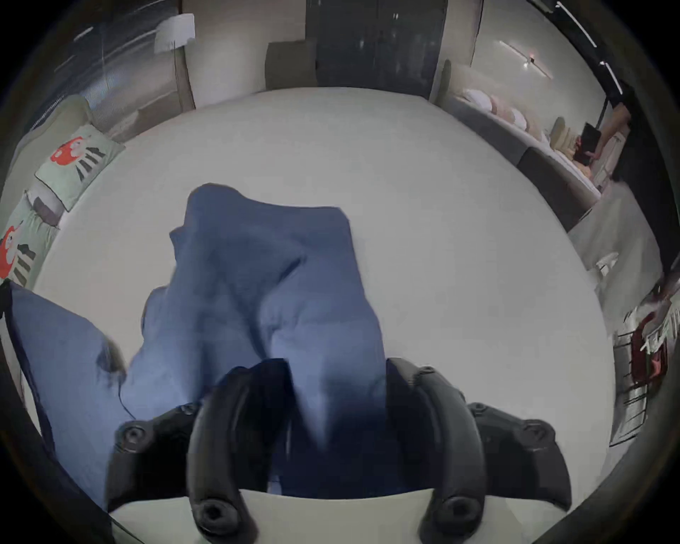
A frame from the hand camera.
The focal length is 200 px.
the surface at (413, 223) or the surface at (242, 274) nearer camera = The surface at (242, 274).
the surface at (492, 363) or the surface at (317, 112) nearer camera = The surface at (492, 363).
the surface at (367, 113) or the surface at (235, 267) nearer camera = The surface at (235, 267).
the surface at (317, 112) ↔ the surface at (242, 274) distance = 43.2 cm.
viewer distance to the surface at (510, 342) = 11.7 cm.
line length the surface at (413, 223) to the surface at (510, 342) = 13.4 cm.
